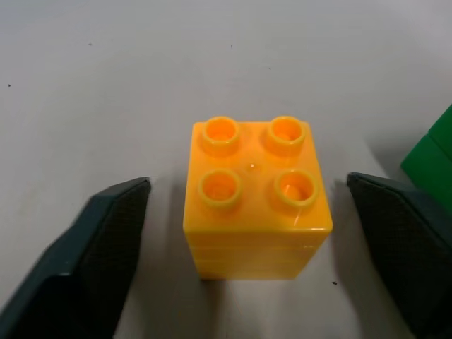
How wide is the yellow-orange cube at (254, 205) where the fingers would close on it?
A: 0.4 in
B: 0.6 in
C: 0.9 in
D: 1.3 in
D
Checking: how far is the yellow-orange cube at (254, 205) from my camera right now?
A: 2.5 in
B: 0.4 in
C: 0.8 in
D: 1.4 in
A
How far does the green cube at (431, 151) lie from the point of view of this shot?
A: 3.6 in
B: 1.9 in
A
